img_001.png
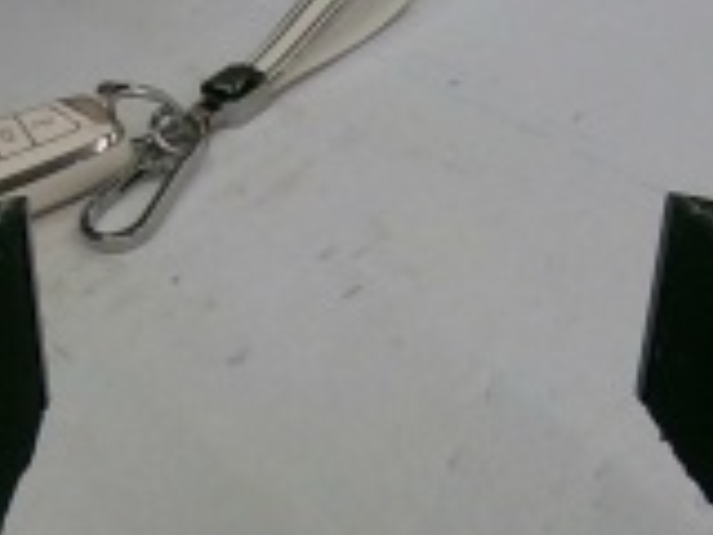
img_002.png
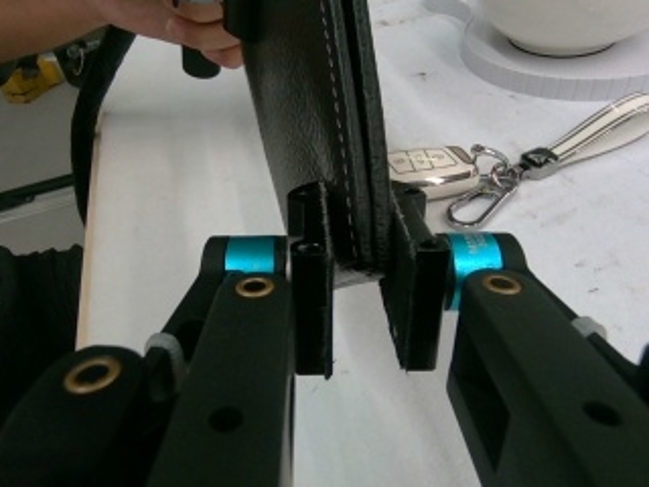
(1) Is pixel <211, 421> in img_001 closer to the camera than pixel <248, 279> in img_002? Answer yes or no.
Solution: no
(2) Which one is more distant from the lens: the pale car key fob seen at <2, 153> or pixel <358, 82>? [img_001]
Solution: pixel <358, 82>
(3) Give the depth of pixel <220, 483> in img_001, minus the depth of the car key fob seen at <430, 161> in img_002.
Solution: -49 millimeters
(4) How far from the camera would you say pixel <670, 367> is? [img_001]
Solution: 110 millimeters
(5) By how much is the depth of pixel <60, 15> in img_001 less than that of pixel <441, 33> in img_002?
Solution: 58 millimeters
